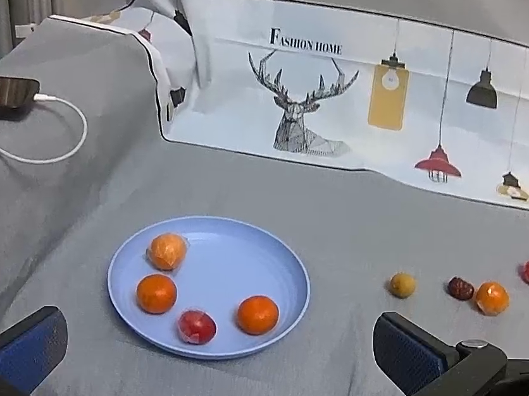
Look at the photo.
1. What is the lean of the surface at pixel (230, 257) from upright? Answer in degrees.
86 degrees
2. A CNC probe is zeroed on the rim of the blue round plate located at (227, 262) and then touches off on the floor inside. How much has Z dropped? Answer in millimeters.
18 millimeters
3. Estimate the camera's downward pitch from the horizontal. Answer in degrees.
33 degrees
